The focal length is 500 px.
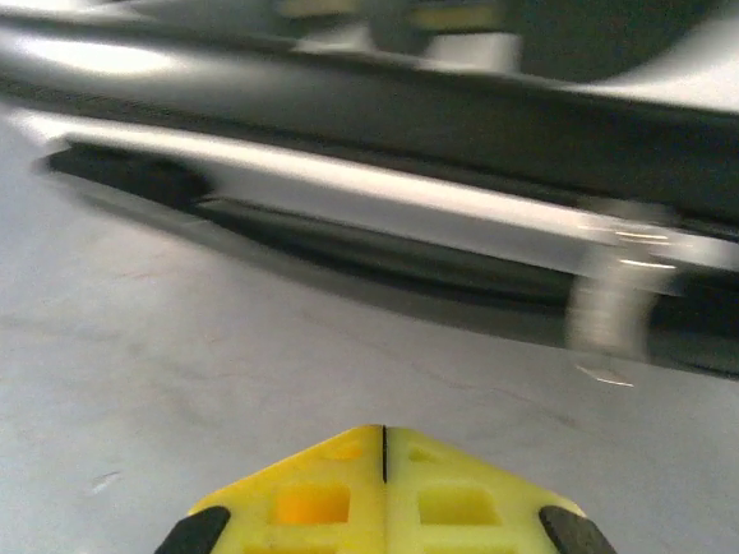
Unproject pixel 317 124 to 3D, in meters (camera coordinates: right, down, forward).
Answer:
(-0.010, -0.028, 0.092)

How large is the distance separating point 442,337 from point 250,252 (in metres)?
0.082

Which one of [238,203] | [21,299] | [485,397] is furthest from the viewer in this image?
[21,299]

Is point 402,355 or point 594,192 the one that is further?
point 402,355

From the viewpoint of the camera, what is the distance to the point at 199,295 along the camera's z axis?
20.2 cm

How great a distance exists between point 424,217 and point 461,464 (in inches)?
1.97

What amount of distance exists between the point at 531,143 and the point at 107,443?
0.175 metres

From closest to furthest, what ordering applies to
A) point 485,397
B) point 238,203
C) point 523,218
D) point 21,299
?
point 523,218 → point 238,203 → point 485,397 → point 21,299

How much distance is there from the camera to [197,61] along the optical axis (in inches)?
3.73

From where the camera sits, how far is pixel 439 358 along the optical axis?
176 millimetres

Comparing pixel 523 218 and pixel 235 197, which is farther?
pixel 235 197

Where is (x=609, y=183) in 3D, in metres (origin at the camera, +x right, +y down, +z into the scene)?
(0.040, -0.016, 0.083)

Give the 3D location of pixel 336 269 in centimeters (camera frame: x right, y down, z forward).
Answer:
(-0.8, -0.2, 11.8)

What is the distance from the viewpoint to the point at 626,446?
0.155 m

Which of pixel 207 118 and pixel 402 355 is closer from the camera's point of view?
pixel 207 118

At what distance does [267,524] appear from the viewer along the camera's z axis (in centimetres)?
6.2

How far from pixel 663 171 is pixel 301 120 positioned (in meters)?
0.063

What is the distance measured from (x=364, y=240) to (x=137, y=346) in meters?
0.124

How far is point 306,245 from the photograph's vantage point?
0.393 ft

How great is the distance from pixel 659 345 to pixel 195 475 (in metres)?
0.147

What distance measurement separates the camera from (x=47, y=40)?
104 mm

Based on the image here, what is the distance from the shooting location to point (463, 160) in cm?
8.7

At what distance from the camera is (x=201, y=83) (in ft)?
0.315
